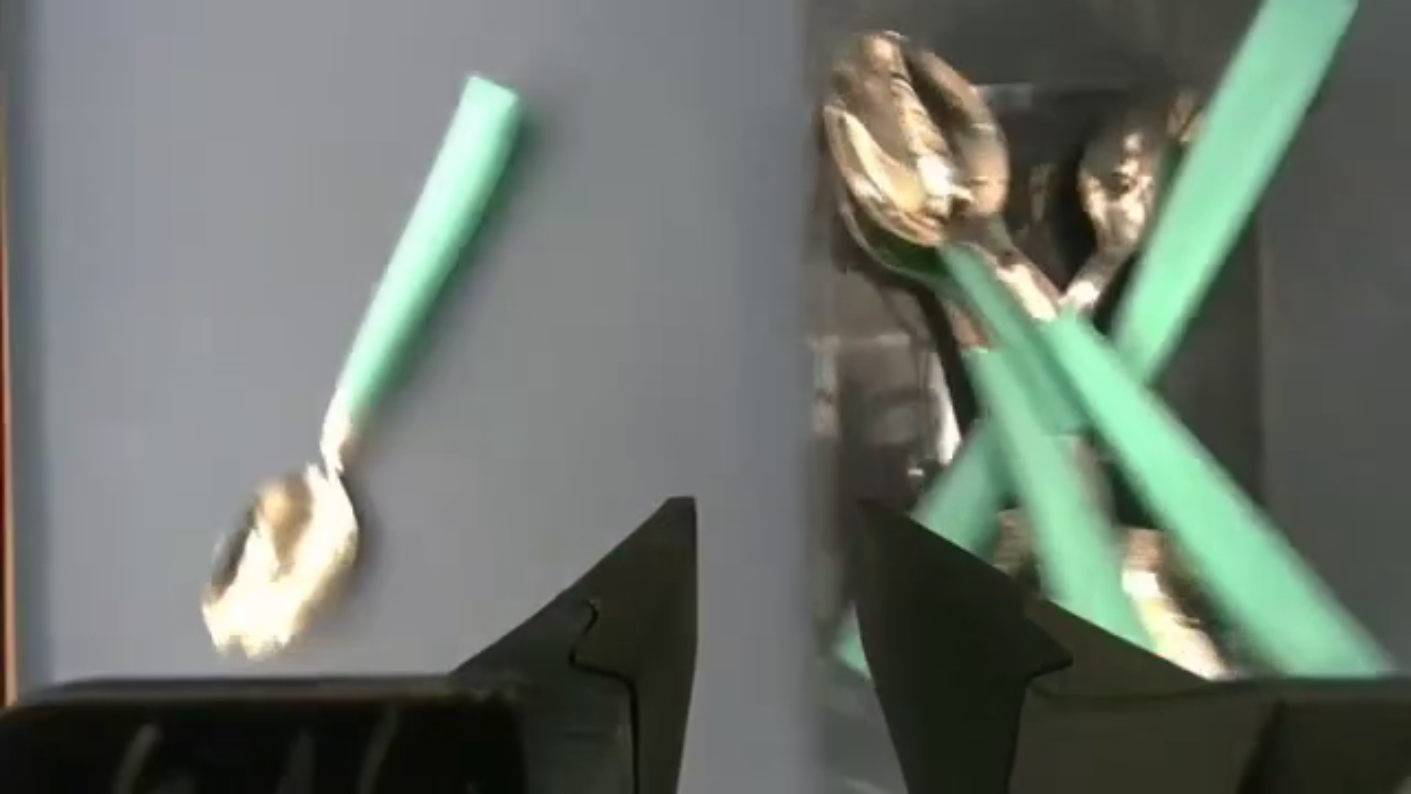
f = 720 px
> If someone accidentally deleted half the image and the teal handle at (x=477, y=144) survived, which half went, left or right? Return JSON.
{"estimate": "right"}
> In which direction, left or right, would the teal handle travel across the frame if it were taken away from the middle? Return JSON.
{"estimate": "left"}
